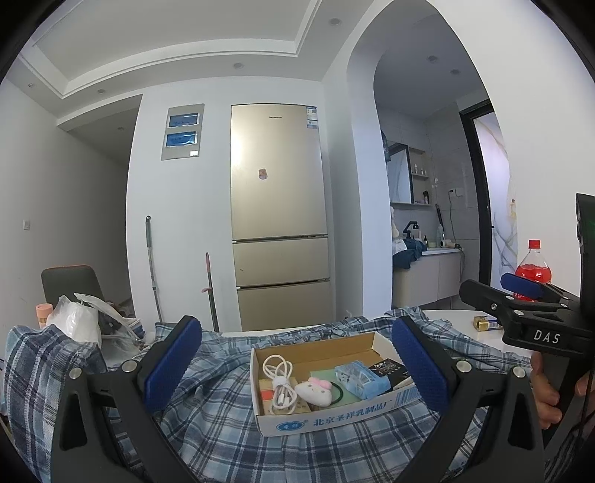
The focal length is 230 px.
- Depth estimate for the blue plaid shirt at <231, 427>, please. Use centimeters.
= 21.8
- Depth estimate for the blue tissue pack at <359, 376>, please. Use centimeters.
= 24.7
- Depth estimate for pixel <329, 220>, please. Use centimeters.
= 185.4
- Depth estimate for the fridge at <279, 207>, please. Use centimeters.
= 121.6
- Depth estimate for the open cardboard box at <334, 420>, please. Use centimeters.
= 21.2
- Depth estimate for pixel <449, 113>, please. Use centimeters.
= 165.4
